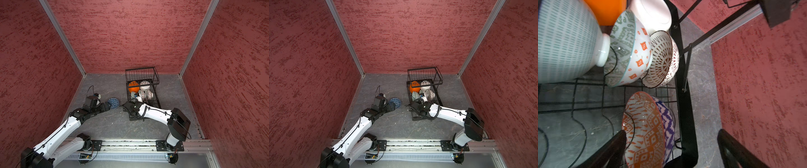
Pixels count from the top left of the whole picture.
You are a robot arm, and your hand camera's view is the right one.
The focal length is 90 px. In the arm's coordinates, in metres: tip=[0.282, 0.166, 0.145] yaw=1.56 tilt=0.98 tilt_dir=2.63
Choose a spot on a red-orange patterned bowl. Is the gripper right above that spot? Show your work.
Red-orange patterned bowl: pixel (644, 131)
Spot straight below the gripper: (661, 133)
Gap right in the picture ≈ 0.020 m, ignoring height (the point only appears left of the landing spot because of the viewpoint)
Gap up in the picture ≈ -0.008 m, ignoring height (the point only appears above the landing spot because of the viewpoint)
Picture right, in the arm's axes = (cos(yaw), sin(yaw)) = (cos(1.56), sin(1.56)) = (0.011, 1.000)
Picture up, in the arm's axes = (-sin(yaw), cos(yaw)) = (-1.000, 0.011)
Move = gap right × picture right + gap up × picture up = 0.020 × (0.011, 1.000) + (-0.008) × (-1.000, 0.011) = (0.008, 0.020) m
Target = tip + move = (0.282, 0.166) + (0.008, 0.020) = (0.290, 0.186) m
Length of the move = √(0.008² + 0.020²) = 0.022 m
Lined up (within 0.02 m)? 0.022 ≥ 0.02, so no
